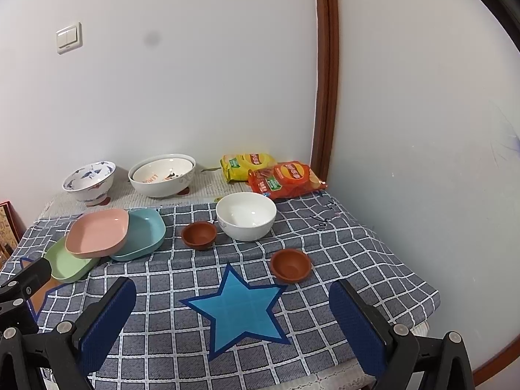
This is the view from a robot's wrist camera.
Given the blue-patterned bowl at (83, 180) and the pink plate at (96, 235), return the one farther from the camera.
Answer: blue-patterned bowl
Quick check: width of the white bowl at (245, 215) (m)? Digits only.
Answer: 0.118
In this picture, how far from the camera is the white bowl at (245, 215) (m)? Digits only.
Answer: 0.502
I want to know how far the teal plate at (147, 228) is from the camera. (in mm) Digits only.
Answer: 499
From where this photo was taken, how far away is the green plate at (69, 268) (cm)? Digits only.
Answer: 38.9
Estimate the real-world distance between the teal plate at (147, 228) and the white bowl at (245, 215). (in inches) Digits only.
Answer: 9.0
